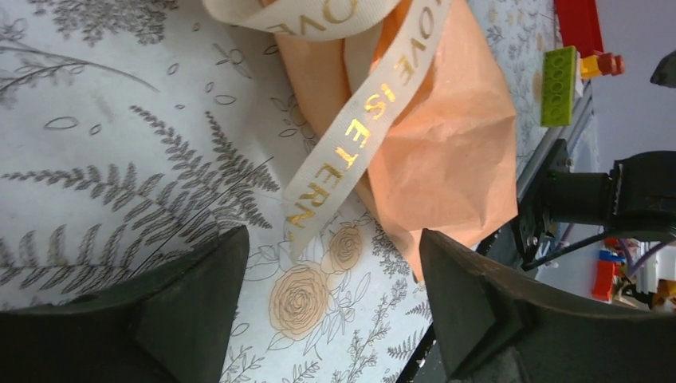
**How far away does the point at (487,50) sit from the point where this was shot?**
approximately 169 mm

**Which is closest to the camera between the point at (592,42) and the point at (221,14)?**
the point at (221,14)

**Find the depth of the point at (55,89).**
approximately 112 mm

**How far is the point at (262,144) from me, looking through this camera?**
approximately 165 mm

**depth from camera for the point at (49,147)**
approximately 111 mm

